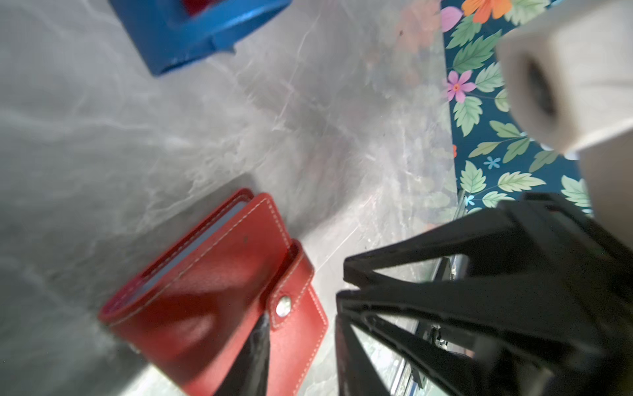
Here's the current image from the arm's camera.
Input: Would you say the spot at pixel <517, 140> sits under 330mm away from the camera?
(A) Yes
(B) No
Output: B
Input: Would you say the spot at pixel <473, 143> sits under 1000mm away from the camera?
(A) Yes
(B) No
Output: A
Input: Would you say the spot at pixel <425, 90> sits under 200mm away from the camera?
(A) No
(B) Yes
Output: A
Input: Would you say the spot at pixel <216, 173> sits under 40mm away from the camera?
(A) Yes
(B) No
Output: B
